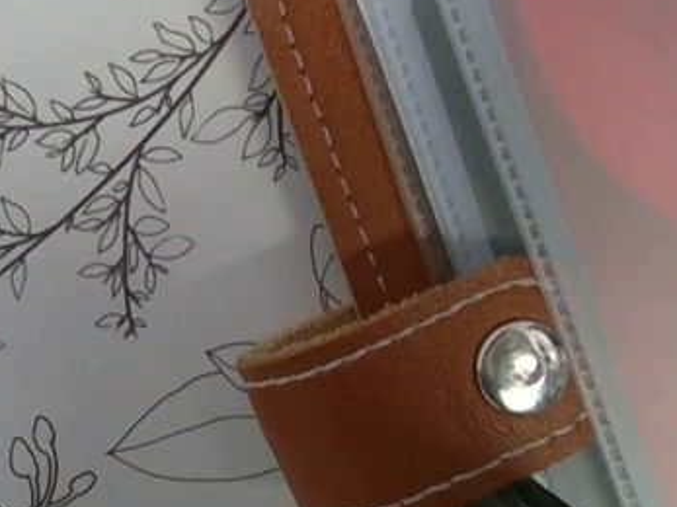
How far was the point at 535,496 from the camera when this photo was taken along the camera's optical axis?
0.089m

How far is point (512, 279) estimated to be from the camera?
0.286 ft

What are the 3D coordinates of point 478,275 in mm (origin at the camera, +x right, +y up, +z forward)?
(14, -2, 87)

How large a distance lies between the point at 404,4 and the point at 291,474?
2.00 inches

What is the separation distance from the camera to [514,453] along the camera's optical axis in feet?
0.291

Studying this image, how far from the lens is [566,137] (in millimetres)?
87

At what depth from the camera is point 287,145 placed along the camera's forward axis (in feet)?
0.321

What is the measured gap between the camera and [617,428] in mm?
91

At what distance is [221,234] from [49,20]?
0.105ft

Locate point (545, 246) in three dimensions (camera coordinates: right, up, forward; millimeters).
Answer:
(20, 1, 88)

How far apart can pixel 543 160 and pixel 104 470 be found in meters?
0.062

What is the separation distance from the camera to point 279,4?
0.089 m

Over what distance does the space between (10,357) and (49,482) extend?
0.054 feet

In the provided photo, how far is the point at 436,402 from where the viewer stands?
0.087 meters

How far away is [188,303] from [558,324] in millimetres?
41

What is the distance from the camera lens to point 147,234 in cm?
9.8

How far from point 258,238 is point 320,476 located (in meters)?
0.028

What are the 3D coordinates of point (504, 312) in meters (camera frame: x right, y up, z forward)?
(0.016, -0.006, 0.087)
